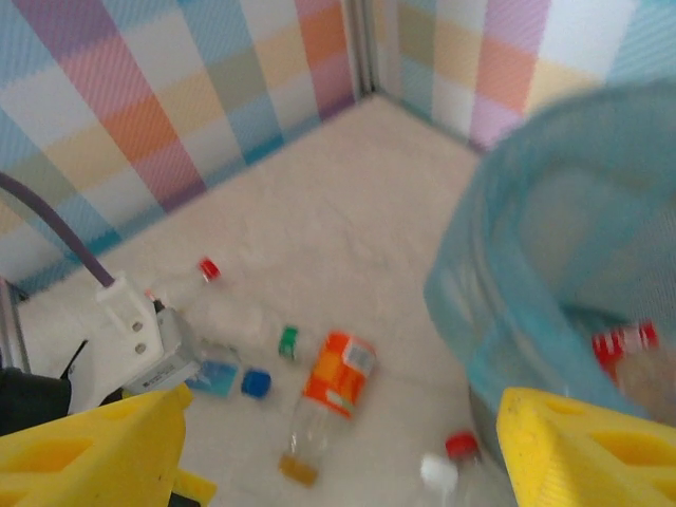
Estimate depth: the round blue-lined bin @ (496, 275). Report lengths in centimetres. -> 20.6 centimetres.
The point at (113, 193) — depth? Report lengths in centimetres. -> 67.3 centimetres.
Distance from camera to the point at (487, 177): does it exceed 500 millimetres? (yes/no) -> No.
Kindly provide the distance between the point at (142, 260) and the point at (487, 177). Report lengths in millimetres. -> 553 millimetres.
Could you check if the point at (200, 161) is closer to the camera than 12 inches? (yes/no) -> No.
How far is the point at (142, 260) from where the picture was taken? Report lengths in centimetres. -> 63.7 centimetres.
